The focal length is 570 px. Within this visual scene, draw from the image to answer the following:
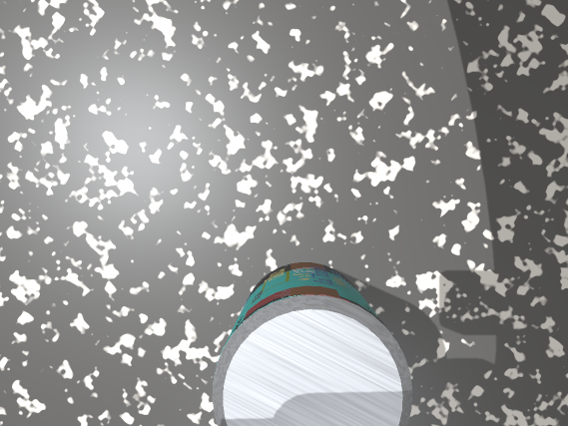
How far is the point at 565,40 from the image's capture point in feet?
0.99

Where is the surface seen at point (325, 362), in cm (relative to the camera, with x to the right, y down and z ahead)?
(1.3, 4.8, 18.4)

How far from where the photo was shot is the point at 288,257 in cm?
30.6

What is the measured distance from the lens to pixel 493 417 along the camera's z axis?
30.5 cm

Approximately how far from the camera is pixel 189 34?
0.31m

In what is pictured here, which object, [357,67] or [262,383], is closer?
[262,383]

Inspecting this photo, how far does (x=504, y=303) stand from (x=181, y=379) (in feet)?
0.58

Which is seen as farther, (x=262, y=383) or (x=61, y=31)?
(x=61, y=31)

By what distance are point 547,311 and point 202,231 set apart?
7.43 inches

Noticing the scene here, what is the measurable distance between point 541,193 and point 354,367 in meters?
0.18

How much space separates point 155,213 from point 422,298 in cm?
15.0

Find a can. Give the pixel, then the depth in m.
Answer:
(310, 372), 0.184 m

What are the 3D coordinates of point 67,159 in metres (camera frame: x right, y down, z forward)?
(-0.116, -0.029, 0.307)

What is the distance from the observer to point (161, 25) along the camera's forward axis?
0.31 metres

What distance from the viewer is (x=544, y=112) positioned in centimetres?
30.3

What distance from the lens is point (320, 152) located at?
305mm

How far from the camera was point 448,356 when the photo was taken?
1.001ft
